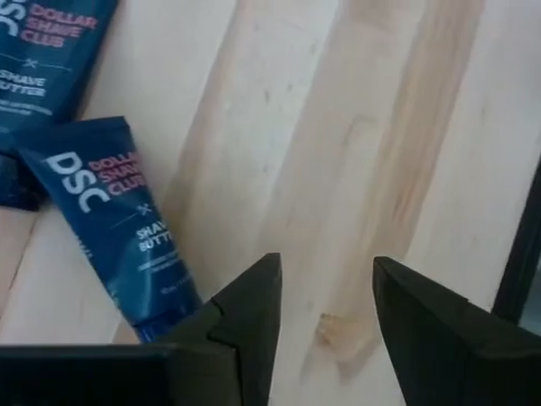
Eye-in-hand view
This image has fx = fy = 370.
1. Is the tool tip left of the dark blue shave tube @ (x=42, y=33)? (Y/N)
N
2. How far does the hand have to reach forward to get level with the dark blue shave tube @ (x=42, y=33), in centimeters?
6.3 cm
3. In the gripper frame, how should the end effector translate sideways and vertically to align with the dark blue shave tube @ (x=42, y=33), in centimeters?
left by 11.2 cm; up by 7.1 cm
